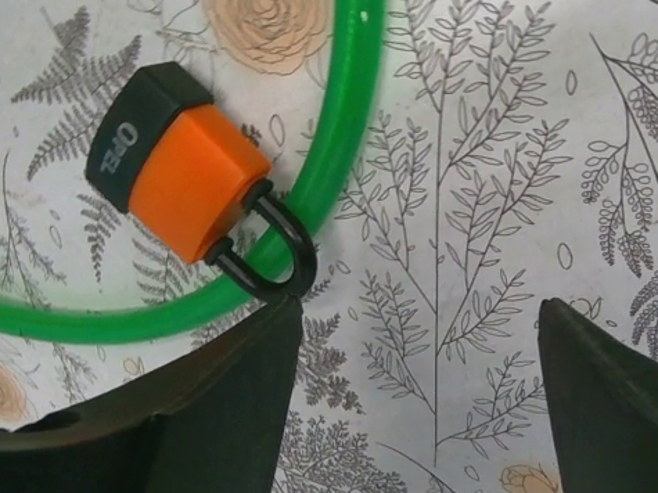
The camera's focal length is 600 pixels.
(1) Quick sanity check: the surface at x=413, y=15 more than 300 millimeters out from the camera? Yes or no?
Solution: no
(2) what depth is the surface at x=503, y=57 at
Give it in millimetres. No need to be exact. Just the number.
Solution: 141
(3) Find the depth of the surface at x=625, y=211. Give it in millimetres. No need to be exact. Just the number.
Solution: 143
(4) the surface at x=532, y=10 or the surface at x=370, y=360 nearer to camera
Solution: surface at x=532, y=10
(5) What's the z-distance of the surface at x=648, y=22 from the camera in millimetres? No need to be exact. Just the number.
Solution: 124
(6) Distance of the surface at x=550, y=21 from the lens in millimetres? No need to be exact. Just the number.
Solution: 133
(7) How far from the surface at x=370, y=360 is the surface at x=503, y=57 in millimetres? No need to be exact. Just the number.
Solution: 108
(8) how far is it the surface at x=625, y=211 to the surface at x=550, y=21
Give it in millimetres. No need to be exact. Just the number.
Solution: 52
